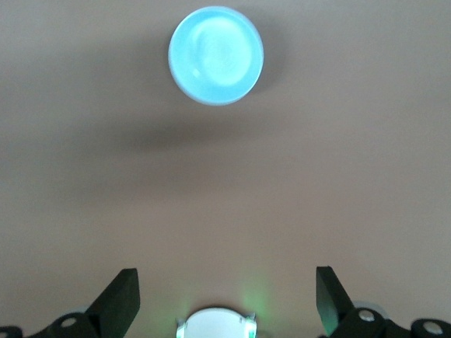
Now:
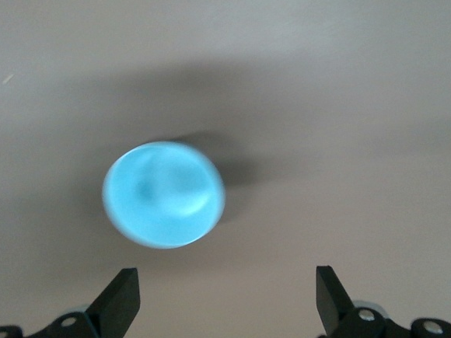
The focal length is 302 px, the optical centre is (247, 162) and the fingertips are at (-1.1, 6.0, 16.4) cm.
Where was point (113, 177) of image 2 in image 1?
[174, 38]
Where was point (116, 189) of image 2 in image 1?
[176, 50]
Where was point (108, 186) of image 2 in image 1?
[171, 46]
